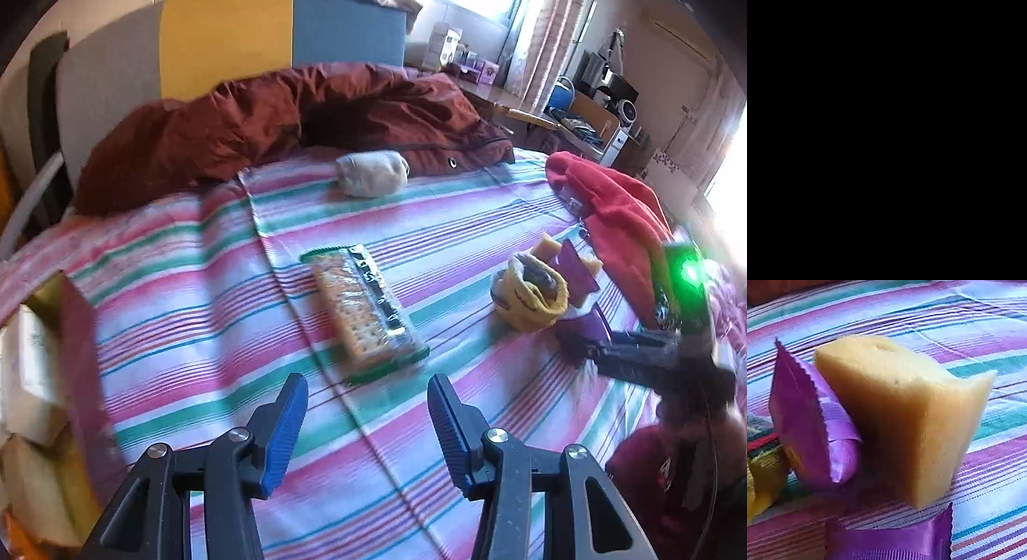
Between the spot at (791,522) and the spot at (759,413), what's closest to the camera?
Answer: The nearer one is the spot at (791,522).
What depth would a depth sensor at the camera report for the spot at (751,411)?
Answer: Approximately 175 mm.
Estimate the distance that separates the spot at (751,411) and the spot at (759,413).
Answer: It's about 6 mm.
Is distance camera to the spot at (786,302) smaller than 480 mm? Reply YES or NO.
Answer: YES.
What distance is the spot at (979,350) from the camera at?
Answer: It's 200 mm away.
I need to know: is the spot at (829,280) over 520 mm from the camera? Reply YES or NO.
Answer: NO.
